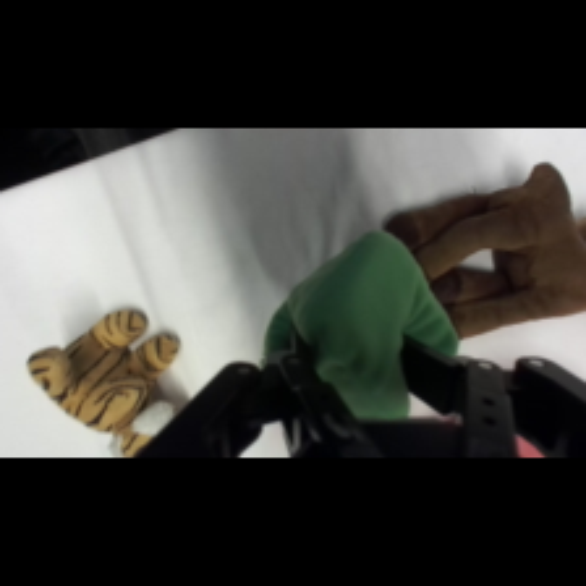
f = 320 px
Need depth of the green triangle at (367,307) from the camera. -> About 13.4 cm
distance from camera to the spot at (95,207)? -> About 26.1 cm
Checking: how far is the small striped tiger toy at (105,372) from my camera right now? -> About 25.5 cm
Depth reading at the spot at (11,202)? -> About 26.0 cm
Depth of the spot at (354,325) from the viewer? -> About 13.1 cm
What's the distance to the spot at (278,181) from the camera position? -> About 25.8 cm
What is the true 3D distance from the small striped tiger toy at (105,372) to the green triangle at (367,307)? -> About 22.6 cm
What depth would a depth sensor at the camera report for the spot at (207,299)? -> About 27.9 cm
